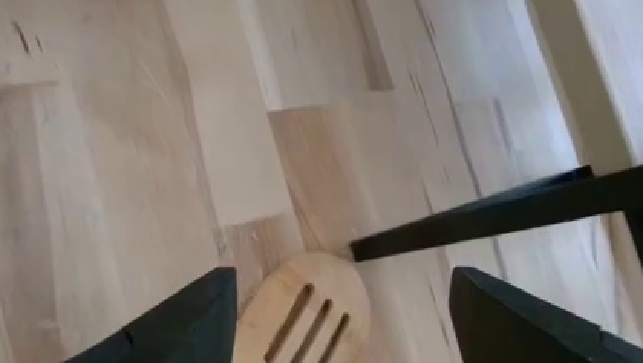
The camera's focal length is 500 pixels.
measured depth of the fork located at (294, 349): 22cm.
the point at (507, 161) depth from viewpoint: 34cm.
true distance the fork located at (294, 349) to the point at (43, 187): 13cm.
